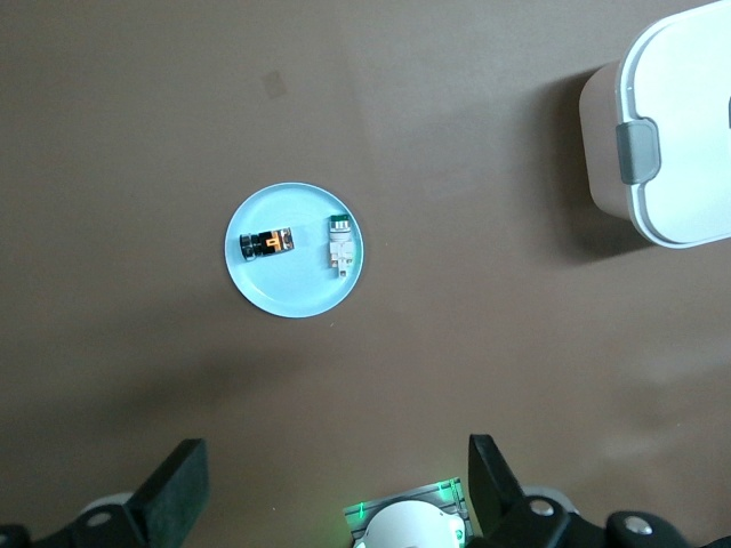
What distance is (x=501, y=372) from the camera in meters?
0.68

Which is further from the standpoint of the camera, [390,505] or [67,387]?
[390,505]

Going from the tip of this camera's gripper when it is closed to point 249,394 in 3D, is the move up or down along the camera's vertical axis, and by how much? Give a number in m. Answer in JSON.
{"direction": "down", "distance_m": 0.111}

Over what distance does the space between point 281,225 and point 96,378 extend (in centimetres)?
35.6

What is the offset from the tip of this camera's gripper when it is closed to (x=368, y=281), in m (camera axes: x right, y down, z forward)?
(0.008, -0.058, 0.465)

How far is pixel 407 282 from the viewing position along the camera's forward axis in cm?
63.3

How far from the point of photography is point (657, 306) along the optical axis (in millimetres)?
666

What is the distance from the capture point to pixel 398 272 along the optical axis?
24.78 inches

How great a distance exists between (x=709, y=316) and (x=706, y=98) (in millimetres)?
377

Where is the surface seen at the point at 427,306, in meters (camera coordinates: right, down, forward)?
(0.084, 0.040, 0.644)

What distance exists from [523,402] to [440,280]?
0.24 meters

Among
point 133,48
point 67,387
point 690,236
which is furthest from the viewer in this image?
point 67,387

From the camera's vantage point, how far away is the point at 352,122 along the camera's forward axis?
57.7cm

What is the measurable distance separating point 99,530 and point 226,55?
0.57m

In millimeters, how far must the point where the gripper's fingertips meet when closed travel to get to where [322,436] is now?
556

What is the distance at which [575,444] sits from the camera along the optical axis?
0.72 meters

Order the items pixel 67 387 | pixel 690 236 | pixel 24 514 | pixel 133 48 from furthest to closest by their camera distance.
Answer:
pixel 24 514
pixel 67 387
pixel 133 48
pixel 690 236

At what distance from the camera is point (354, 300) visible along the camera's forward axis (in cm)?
63.5

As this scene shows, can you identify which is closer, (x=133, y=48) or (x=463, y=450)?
(x=133, y=48)

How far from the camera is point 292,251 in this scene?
2.004ft

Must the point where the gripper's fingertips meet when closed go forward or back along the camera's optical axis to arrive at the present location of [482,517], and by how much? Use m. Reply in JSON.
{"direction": "back", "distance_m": 0.032}

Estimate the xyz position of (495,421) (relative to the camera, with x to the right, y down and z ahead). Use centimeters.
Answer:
(19.8, 22.6, 69.7)

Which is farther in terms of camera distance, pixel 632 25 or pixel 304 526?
pixel 304 526

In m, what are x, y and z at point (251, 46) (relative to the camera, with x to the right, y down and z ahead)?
(-0.147, -0.290, 0.548)

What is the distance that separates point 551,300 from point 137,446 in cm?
66.3

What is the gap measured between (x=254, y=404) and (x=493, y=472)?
1.958ft

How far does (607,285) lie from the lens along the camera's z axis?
2.142 ft
